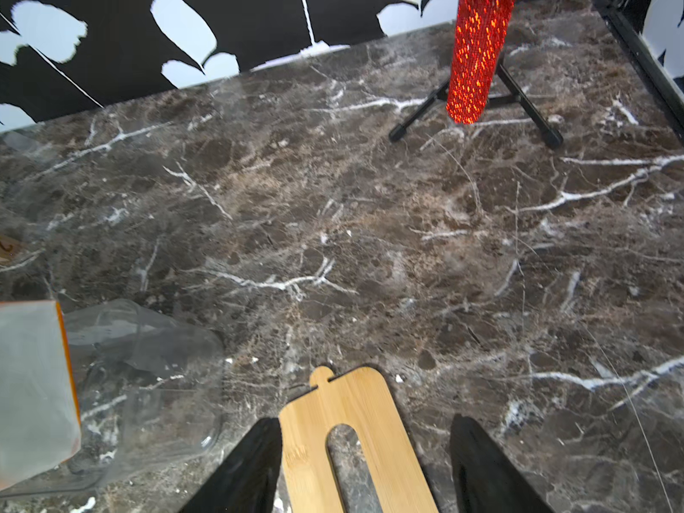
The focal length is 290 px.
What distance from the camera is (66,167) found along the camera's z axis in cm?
51.9

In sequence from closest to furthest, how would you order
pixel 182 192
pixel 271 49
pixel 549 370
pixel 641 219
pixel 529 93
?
pixel 549 370, pixel 641 219, pixel 529 93, pixel 182 192, pixel 271 49

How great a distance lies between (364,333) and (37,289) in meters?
0.46

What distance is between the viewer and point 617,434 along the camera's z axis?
0.682 feet

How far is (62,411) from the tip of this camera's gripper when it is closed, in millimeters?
194

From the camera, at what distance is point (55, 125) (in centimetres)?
58.1

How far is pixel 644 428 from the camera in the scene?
0.20 m

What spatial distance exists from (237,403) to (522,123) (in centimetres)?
43.8

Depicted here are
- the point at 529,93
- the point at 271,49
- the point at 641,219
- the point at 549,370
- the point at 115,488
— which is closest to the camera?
the point at 549,370

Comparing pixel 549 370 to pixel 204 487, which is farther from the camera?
pixel 549 370

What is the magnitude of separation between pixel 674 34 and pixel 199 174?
0.68 m

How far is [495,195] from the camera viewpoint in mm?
312

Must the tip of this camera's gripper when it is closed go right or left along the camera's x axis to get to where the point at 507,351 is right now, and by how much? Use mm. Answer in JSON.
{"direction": "right", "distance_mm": 144}

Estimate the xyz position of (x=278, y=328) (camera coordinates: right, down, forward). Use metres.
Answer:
(-0.066, 0.073, 0.313)

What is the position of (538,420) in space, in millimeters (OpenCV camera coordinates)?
(164, 127, 224)

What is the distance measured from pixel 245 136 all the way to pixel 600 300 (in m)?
0.48

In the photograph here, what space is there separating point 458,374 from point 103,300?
430 millimetres

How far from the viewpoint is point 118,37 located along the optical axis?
1.644 feet

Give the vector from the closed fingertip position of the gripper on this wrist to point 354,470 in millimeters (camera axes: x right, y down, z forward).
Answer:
(4, 119, 150)

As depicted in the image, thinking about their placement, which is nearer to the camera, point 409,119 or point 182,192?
point 409,119

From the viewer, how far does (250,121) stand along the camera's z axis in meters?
0.46

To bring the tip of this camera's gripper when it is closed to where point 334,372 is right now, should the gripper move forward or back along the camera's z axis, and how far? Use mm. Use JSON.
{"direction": "forward", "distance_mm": 187}

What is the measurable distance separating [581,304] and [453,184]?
17.0 centimetres

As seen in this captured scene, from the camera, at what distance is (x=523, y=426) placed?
0.23m

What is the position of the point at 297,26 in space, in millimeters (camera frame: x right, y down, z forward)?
(-72, -353, 489)

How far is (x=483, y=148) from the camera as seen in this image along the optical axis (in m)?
0.34

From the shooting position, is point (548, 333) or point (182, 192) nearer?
point (548, 333)
